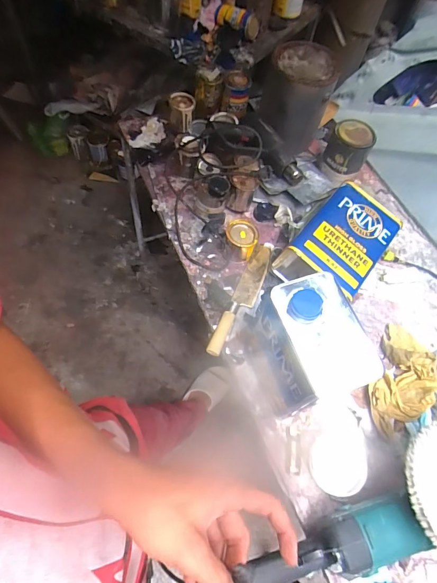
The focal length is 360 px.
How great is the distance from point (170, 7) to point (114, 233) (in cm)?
90.9

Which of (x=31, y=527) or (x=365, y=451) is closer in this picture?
(x=31, y=527)

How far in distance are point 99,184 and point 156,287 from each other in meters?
0.71

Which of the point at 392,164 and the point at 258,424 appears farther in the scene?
the point at 392,164

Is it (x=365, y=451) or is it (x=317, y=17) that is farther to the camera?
(x=317, y=17)

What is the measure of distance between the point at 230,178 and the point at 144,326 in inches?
31.91

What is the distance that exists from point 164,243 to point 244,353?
1029 mm

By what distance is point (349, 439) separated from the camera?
649 millimetres

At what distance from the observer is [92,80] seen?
1.81 meters

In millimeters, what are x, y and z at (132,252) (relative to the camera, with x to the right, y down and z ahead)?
(-394, -180, 1630)

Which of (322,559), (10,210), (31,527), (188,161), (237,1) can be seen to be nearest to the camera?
(31,527)

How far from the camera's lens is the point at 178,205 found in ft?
2.89

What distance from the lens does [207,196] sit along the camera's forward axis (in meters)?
0.83

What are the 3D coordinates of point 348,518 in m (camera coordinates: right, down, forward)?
(0.195, 0.341, 0.535)

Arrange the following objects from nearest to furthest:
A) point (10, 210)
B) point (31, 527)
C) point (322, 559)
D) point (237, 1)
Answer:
1. point (31, 527)
2. point (322, 559)
3. point (237, 1)
4. point (10, 210)

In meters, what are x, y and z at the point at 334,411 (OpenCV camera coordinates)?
(0.220, 0.228, 0.674)

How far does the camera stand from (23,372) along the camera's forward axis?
30.1 cm

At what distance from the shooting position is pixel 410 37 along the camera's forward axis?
51.93 inches

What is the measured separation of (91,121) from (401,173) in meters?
1.49

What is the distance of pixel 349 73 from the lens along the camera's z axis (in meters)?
1.47

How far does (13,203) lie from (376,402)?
1.80 m

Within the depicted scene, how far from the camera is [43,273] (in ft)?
5.33

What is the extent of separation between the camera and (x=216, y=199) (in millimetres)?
825
